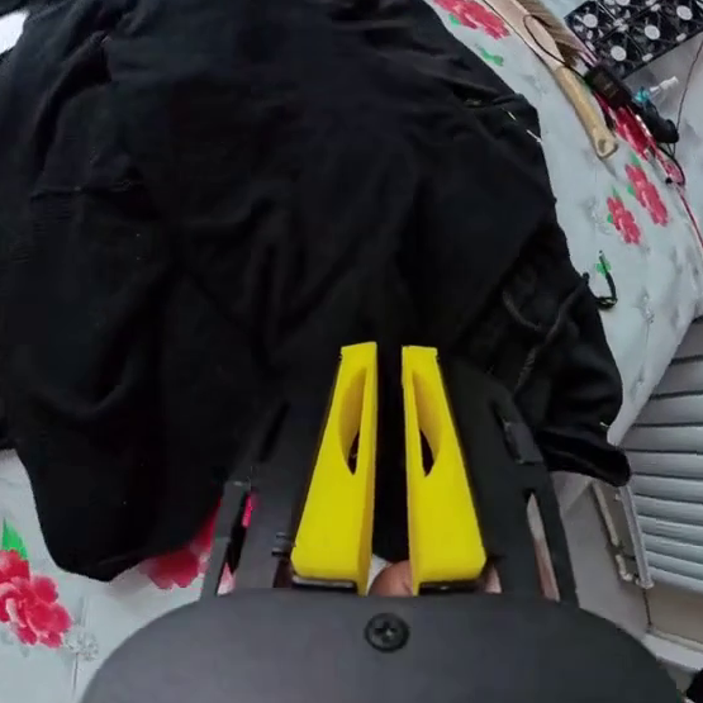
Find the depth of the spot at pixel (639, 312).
34.6cm
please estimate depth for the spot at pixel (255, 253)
19.8cm
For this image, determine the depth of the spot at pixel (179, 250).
19.1cm
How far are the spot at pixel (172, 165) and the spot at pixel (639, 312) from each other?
49.1cm
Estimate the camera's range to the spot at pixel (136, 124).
17.7cm
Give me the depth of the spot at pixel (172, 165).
18.6cm
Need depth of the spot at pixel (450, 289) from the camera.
21.4cm
